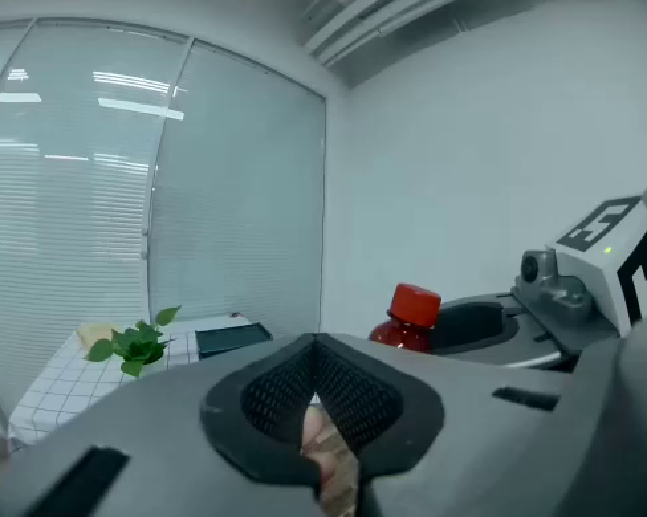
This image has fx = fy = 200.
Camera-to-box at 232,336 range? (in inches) 26.0 in
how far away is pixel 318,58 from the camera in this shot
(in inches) 50.5 in
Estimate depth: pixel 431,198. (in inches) 39.6 in
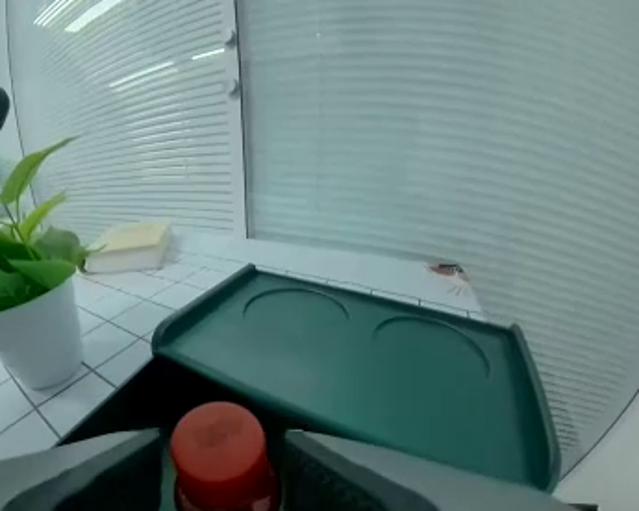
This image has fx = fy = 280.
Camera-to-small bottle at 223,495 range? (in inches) 2.3 in
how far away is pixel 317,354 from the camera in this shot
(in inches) 6.8 in
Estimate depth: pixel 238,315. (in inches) 8.0 in
